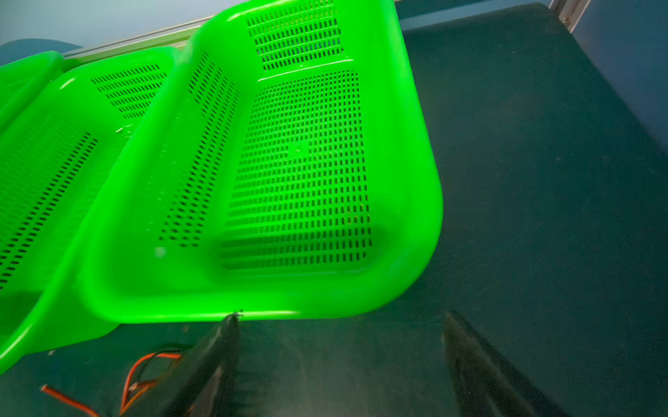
**Could you tell me how far apart the surface at column 398, row 354 and the surface at column 332, row 248 really are, in centimeters?**
10.2 centimetres.

**how far past the surface at column 398, row 354 is the surface at column 332, row 248, depth-wise
(Unit: centimeters)**
4.5 centimetres.

**Is the surface at column 577, row 337 less than 9 centimetres away from where the picture was taken? Answer yes or no.**
No.

**From the camera, how far is the surface at column 517, row 291, in centimeters?**
19.7 centimetres.

**Work out how far the surface at column 579, row 109 is from the surface at column 517, row 291. (Unit: centimeters)**
22.1 centimetres.

**Is the distance from the camera to the surface at column 579, row 109 smaller than the distance from the camera to the surface at column 250, row 78? Answer yes or no.**
Yes.

**What's the camera depth reading for the surface at column 478, row 38, in centimeters?**
35.0 centimetres.

